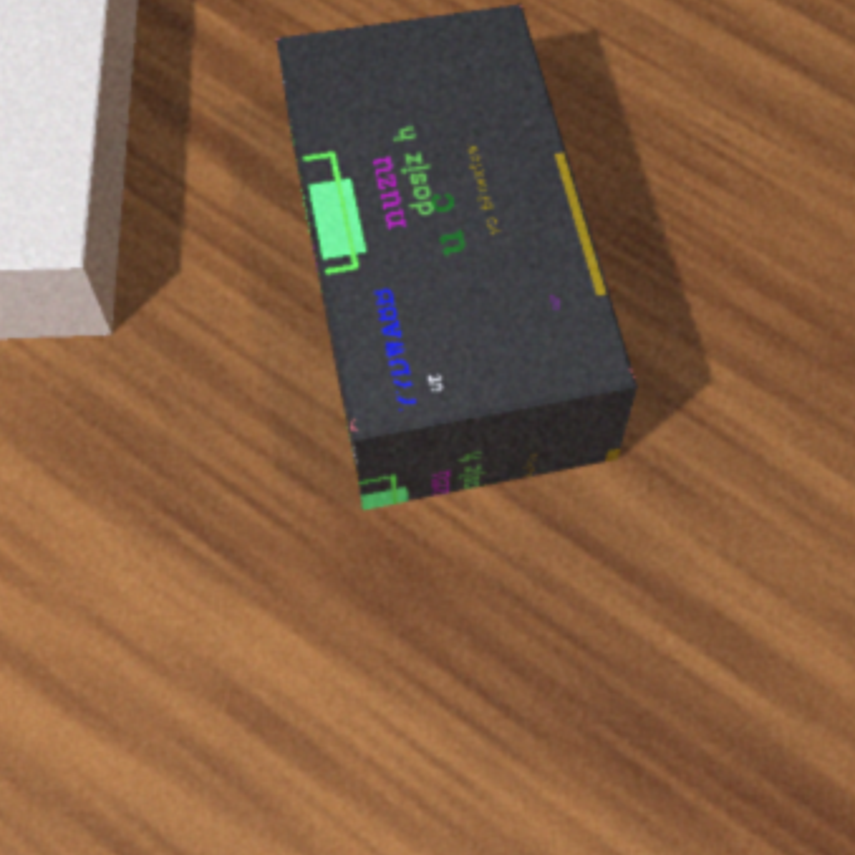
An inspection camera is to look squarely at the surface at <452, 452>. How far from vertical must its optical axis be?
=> 90 deg
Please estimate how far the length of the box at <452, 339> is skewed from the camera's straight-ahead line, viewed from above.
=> 10 deg
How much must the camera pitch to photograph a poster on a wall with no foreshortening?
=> 65 deg
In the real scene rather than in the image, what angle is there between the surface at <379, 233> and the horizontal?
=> 0 deg
